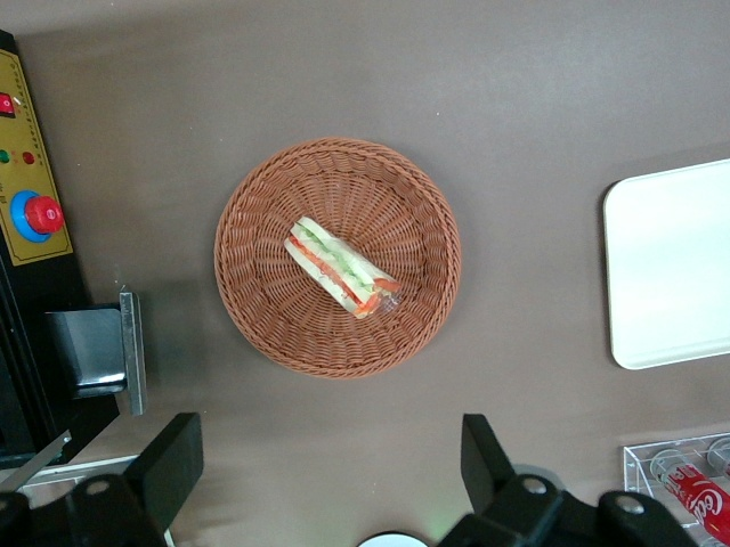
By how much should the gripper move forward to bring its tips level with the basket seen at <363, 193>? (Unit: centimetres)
The basket seen at <363, 193> is 40.3 cm ahead.
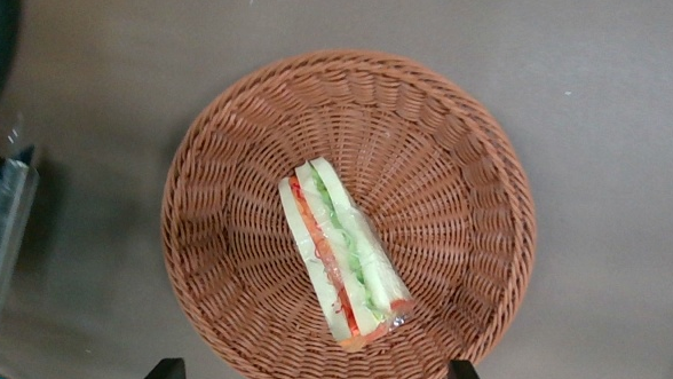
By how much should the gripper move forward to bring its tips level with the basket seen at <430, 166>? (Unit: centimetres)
The basket seen at <430, 166> is 21.6 cm ahead.
